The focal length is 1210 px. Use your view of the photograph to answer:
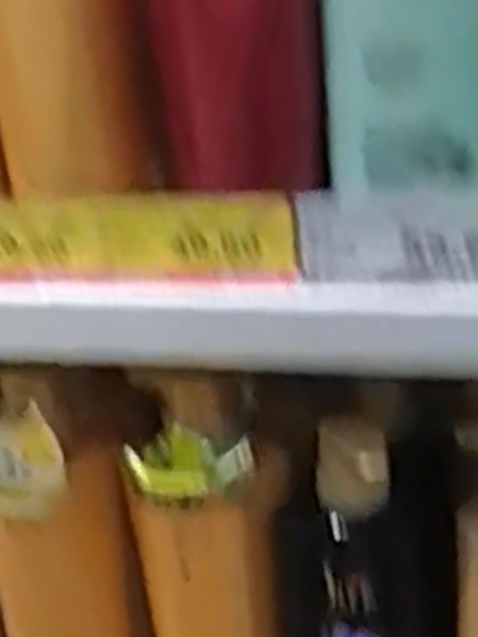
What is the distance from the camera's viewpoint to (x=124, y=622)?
66.0 centimetres

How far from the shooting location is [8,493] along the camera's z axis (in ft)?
2.021

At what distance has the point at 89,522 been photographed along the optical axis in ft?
2.115

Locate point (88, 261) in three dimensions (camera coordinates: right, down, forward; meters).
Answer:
(-0.068, -0.026, 0.555)

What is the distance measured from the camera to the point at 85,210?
0.559m

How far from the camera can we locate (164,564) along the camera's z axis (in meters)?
0.612

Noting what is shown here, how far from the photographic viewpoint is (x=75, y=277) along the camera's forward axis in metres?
0.556

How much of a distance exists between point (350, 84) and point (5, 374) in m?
0.237

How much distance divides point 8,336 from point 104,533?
0.132 metres

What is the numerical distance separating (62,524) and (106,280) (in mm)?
158

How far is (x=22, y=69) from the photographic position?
0.559 meters

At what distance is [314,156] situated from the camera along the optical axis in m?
0.535

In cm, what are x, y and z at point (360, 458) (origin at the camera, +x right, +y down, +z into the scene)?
(5.7, 6.6, 56.3)

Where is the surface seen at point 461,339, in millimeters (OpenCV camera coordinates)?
(92, 9, 498)

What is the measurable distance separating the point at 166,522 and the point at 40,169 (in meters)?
0.182

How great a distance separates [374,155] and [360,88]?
2.9 centimetres

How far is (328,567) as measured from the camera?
1.971 feet

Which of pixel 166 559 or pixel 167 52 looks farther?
pixel 166 559

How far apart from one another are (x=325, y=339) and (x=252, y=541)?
0.438 ft
